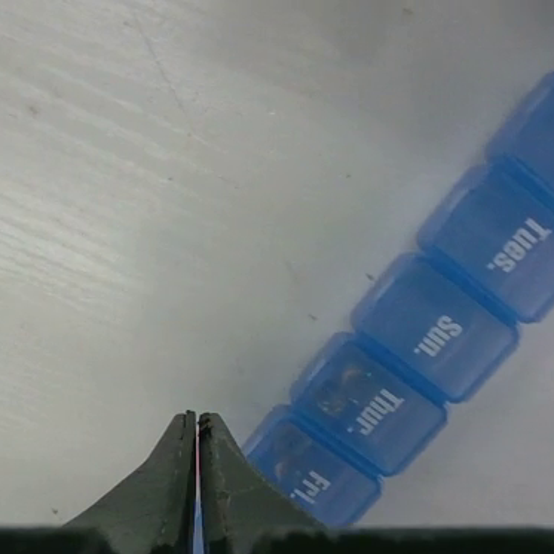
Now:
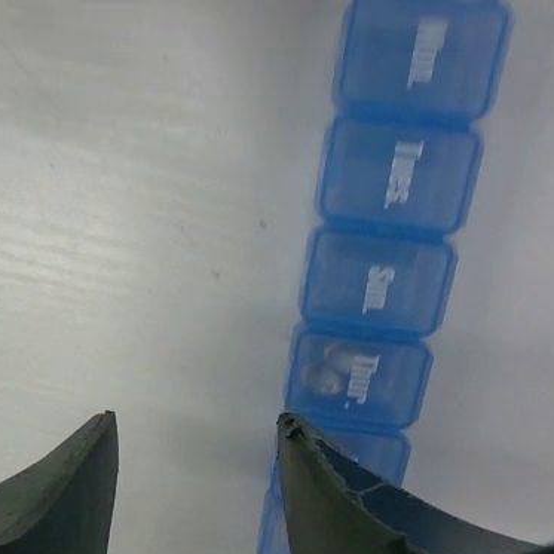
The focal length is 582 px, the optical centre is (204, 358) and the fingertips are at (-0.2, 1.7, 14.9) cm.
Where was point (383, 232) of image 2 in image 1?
[473, 290]
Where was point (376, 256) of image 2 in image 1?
[453, 308]
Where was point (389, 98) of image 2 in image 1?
[544, 174]
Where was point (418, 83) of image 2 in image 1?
out of view
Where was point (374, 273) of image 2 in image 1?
[444, 321]
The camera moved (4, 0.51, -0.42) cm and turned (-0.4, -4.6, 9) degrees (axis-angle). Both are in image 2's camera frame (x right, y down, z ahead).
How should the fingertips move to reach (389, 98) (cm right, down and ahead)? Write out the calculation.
In image 1: (544, 174)
Lens distortion: small
Corrected for the turn = (544, 174) rotated by (0.4, 4.6, -9) degrees = (575, 103)
Shift in x = 575 − 389 = 186 px
Pixels from centre = 575 − 204 = 371 px
Depth = (focal length × move right − pixels from centre × move ahead) / shift = (582 × 4 − 371 × (-0.42)) / 186 = (2328 − (-155.82)) / 186 = 2483.82 / 186 = 13.4 cm
Right of the camera = (x − centre x) × depth / focal length = (389 − 204) × 13.4 / 582 = 4.3 cm
Down from the camera = (y − centre y) × depth / focal length = (98 − 358) × 13.4 / 582 = -6.0 cm
From the fingertips = (right, down, depth) − fingertips = (4.3, -6.0, 13.4) − (-0.2, 1.7, 14.9) = (4.5, -7.7, -1.5) cm
Between the fingers? no
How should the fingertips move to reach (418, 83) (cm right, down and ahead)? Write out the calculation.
In image 1: out of view, so can't triangulate
Estimated depth ≈ 14.1 cm
Right of the camera = (x − centre x) × depth / focal length = (418 − 204) × 14.1 / 582 = 5.2 cm
Down from the camera = (y − centre y) × depth / focal length = (83 − 358) × 14.1 / 582 = -6.7 cm
From the fingertips = (right, down, depth) − fingertips = (5.2, -6.7, 14.1) − (-0.2, 1.7, 14.9) = (5.4, -8.4, -0.8) cm
Between the fingers? no
